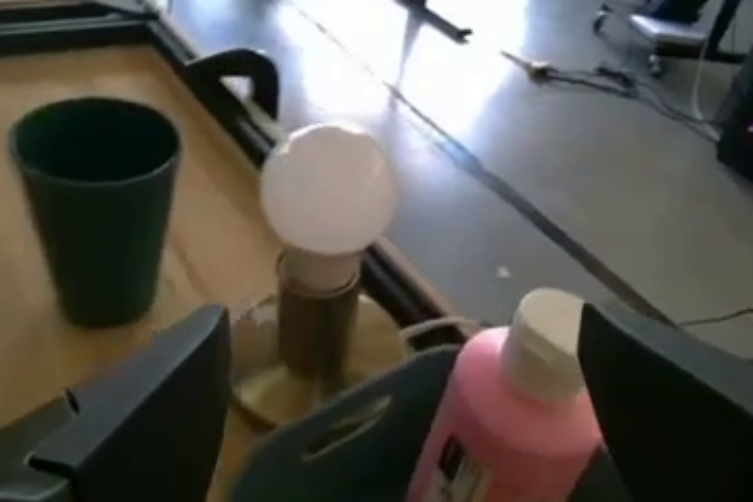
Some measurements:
sideways and up-down fingertip shift to the white cap ... 4.1 cm right, then 5.1 cm down
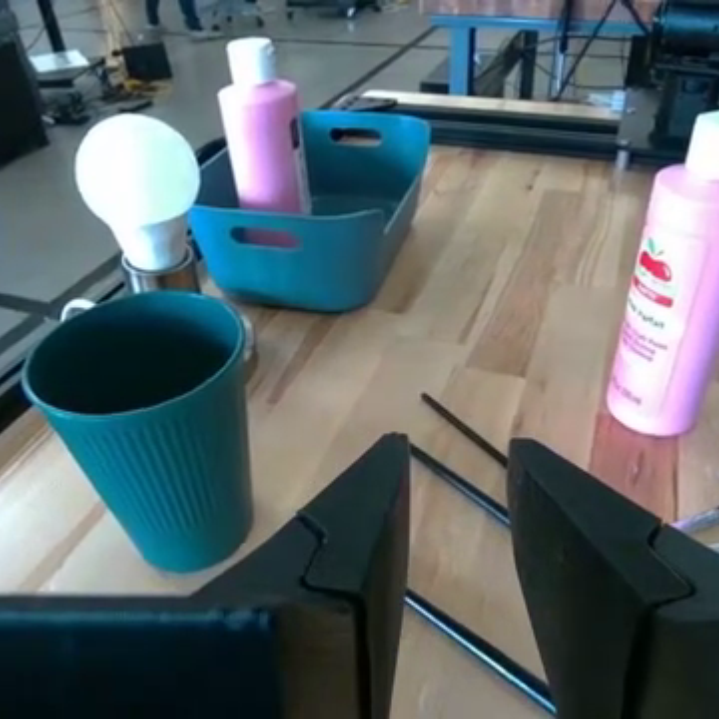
sideways and up-down fingertip shift to the pink paint bottle near (708,206) ... 11.7 cm right, then 2.6 cm up
